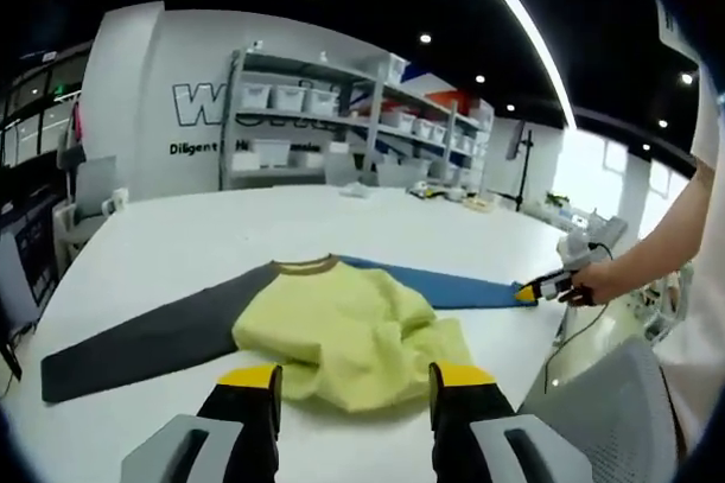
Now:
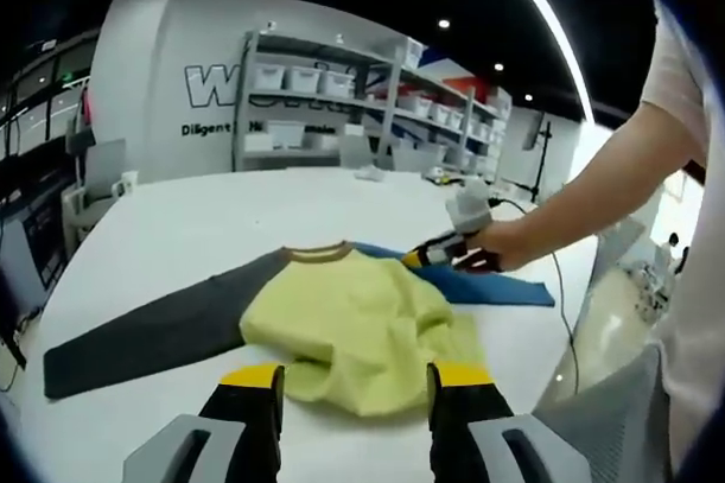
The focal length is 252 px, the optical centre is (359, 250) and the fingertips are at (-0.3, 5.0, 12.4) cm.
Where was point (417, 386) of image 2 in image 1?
[401, 384]
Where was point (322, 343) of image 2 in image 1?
[311, 347]
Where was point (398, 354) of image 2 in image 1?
[383, 355]
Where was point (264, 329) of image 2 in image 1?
[256, 335]
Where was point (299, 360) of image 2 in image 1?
[290, 362]
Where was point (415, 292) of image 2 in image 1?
[400, 299]
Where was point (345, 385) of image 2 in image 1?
[334, 384]
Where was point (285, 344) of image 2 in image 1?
[276, 349]
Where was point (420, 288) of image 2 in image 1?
[405, 296]
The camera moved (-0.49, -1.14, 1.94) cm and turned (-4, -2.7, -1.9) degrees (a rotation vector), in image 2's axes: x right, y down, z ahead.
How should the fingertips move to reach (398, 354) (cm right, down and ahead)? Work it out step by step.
Match in image 1: (383, 355)
Lens distortion: small
Corrected for the turn = (383, 355) rotated by (4, 2.7, 1.9) degrees = (391, 336)
Shift in y = 336 - 354 = -18 px
Pixels from centre = 336 - 250 = 86 px
Depth = (focal length · move down - pixels from centre · move ahead) / shift = (252 · (-1.14) - 86 · 1.94) / (-18) = (-287.28 - 166.84) / (-18) = -454.12 / (-18) = 25.2 cm
Right of the camera ≈ 4.1 cm
Down from the camera ≈ 11.1 cm
Offset = (right, down, depth) - fingertips = (4.1, 11.1, 25.2) - (-0.3, 5.0, 12.4) = (4.4, 6.1, 12.8) cm
Is that point where the fingertips would close? no
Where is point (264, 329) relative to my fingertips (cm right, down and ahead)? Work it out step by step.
Match in image 1: (256, 335)
Lens distortion: too large to triangulate
Depth ≈ 24.6 cm
Right of the camera ≈ -10.2 cm
Down from the camera ≈ 8.4 cm
Offset = (right, down, depth) - fingertips = (-10.2, 8.4, 24.6) - (-0.3, 5.0, 12.4) = (-9.9, 3.4, 12.2) cm
Is that point where the fingertips would close? no
